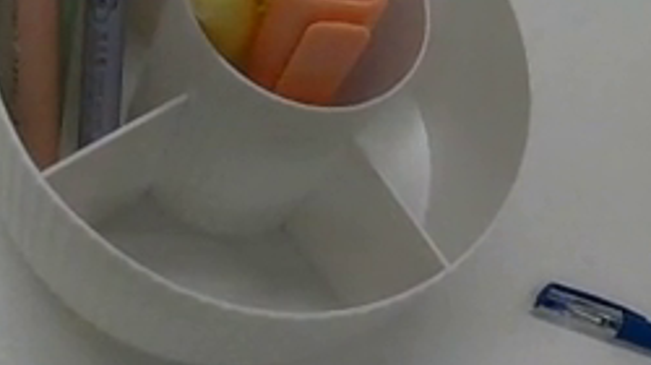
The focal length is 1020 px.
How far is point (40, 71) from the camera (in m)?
0.25
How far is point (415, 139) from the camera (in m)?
0.36
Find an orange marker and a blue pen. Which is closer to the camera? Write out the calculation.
Orange marker: at (329, 1), depth: about 21.2 cm
Blue pen: at (566, 306), depth: about 37.9 cm
Comparison: 21.2 < 37.9
Closer: orange marker
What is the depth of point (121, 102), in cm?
27.9
